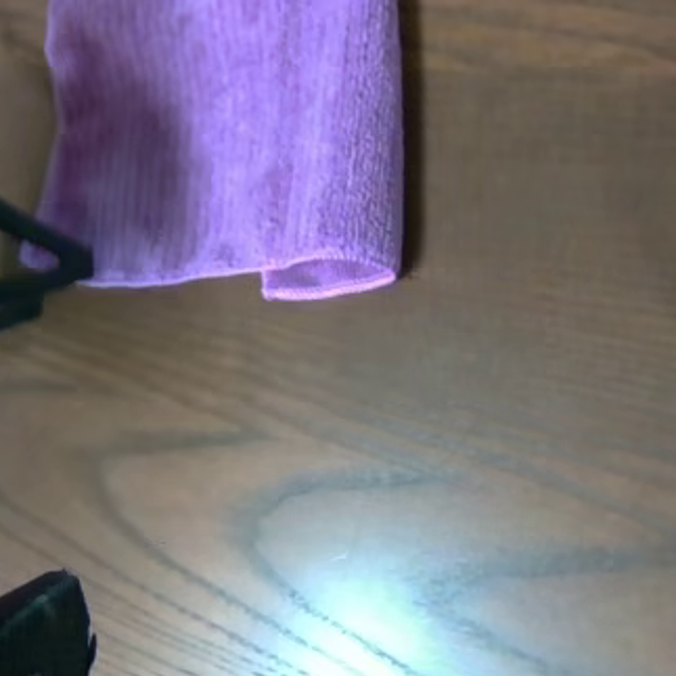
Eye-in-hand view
Looking down the gripper's axis, the fingertips are behind the purple cloth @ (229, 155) by 0.28 metres.
The planar move that aligns the end effector with the purple cloth is 0.09 metres left and 0.03 metres up.
